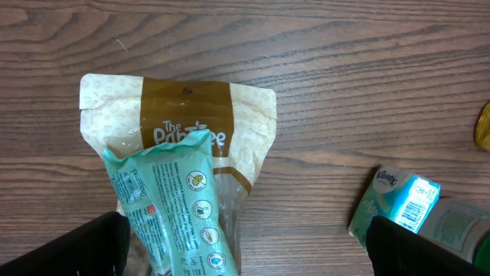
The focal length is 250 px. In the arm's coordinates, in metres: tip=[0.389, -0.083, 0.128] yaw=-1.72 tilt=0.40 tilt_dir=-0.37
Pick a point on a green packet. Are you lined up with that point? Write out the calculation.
Green packet: at (162, 179)
Going straight down, the gripper lands at: (232, 172)
Error right in the image ≈ -0.046 m
Error up in the image ≈ 0.003 m
Image right, in the arm's axes = (cos(yaw), sin(yaw)) = (cos(-1.72), sin(-1.72)) = (-0.149, -0.989)
Image up, in the arm's axes = (-sin(yaw), cos(yaw)) = (0.989, -0.149)
Move = error right × image right + error up × image up = -0.046 × (-0.149, -0.989) + 0.003 × (0.989, -0.149) = (0.010, 0.045) m
Goal = tip + move = (0.389, -0.083) + (0.010, 0.045) = (0.399, -0.038) m
Distance to move = √(0.010² + 0.045²) = 0.046 m
Lined up (within 0.02 m)? 0.046 ≥ 0.02, so no
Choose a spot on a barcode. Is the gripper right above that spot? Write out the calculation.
Barcode: at (409, 221)
Going straight down, the gripper lands at: (232, 172)
Error right in the image ≈ 0.136 m
Error up in the image ≈ -0.034 m
Image right, in the arm's axes = (cos(yaw), sin(yaw)) = (cos(-1.72), sin(-1.72)) = (-0.149, -0.989)
Image up, in the arm's axes = (-sin(yaw), cos(yaw)) = (0.989, -0.149)
Move = error right × image right + error up × image up = 0.136 × (-0.149, -0.989) + (-0.034) × (0.989, -0.149) = (-0.054, -0.129) m
Goal = tip + move = (0.389, -0.083) + (-0.054, -0.129) = (0.335, -0.212) m
Distance to move = √((-0.054)² + (-0.129)²) = 0.140 m
Lined up (within 0.02 m)? 0.140 ≥ 0.02, so no
